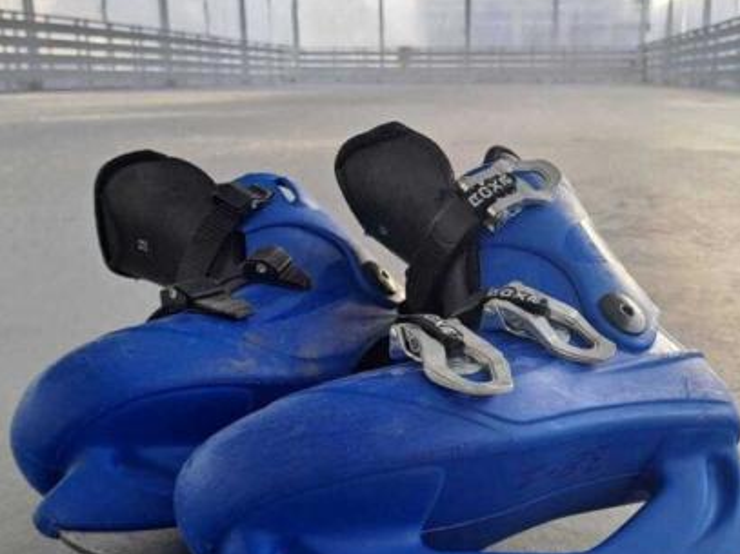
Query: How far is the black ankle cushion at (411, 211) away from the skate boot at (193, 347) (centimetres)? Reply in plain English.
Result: Roughly 15.5 centimetres.
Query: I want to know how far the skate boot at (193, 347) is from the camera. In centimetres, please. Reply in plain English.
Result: Close to 52.9 centimetres.
